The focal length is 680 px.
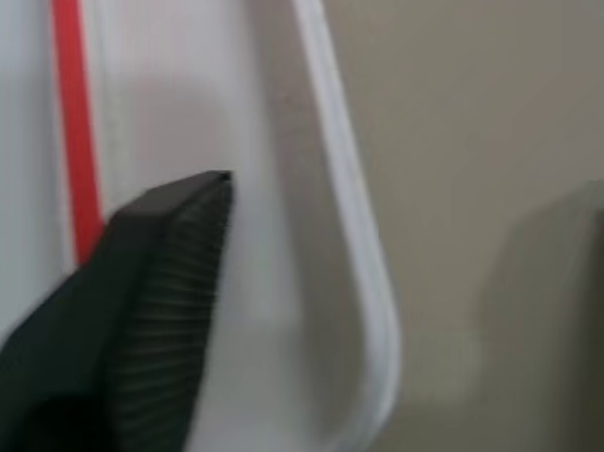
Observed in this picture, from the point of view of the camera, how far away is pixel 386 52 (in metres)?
0.108

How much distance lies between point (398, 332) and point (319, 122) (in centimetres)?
3.4

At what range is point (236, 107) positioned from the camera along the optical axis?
0.110 metres

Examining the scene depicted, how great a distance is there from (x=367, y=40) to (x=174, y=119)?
0.034m

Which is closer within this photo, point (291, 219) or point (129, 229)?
point (129, 229)

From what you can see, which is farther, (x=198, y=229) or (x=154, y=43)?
(x=154, y=43)

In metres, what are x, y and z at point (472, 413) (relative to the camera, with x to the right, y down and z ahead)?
(0.023, 0.025, 0.092)

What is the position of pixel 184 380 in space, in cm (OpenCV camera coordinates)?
(-1.4, 1.8, 8.4)

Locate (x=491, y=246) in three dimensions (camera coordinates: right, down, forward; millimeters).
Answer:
(27, 3, 97)

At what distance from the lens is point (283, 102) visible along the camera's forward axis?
10.8cm

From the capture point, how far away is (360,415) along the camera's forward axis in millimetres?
92

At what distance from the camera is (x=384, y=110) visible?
105 millimetres

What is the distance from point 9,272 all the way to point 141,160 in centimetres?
2.6

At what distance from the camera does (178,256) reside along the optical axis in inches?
3.18

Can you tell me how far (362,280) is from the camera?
0.097m

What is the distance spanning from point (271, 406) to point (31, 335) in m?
0.036

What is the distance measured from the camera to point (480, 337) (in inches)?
3.71

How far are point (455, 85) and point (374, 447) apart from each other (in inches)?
2.15

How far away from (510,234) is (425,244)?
12 mm

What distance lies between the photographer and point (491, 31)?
0.345ft

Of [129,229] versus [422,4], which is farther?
[422,4]
